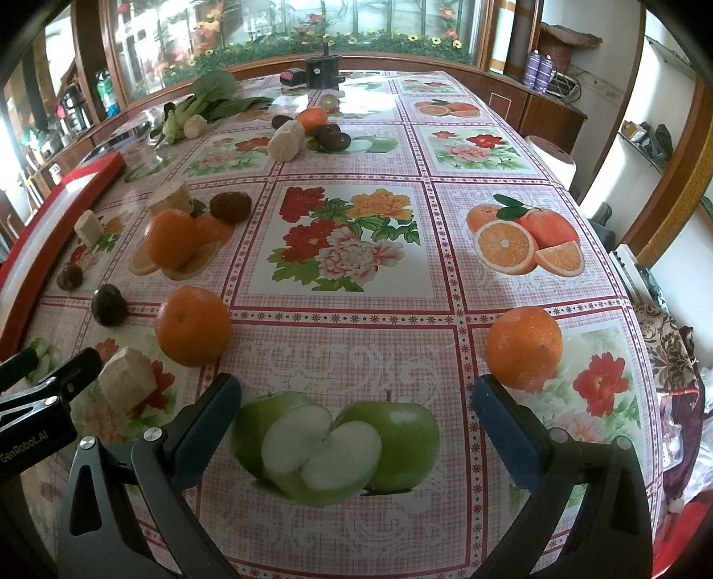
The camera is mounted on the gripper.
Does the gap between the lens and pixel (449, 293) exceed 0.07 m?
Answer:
yes
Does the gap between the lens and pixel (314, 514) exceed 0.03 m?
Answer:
yes
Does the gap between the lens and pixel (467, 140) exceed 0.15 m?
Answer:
yes
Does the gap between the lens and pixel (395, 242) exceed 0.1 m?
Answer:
yes
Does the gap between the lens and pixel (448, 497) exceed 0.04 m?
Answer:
yes
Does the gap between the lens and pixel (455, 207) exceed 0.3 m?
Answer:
no
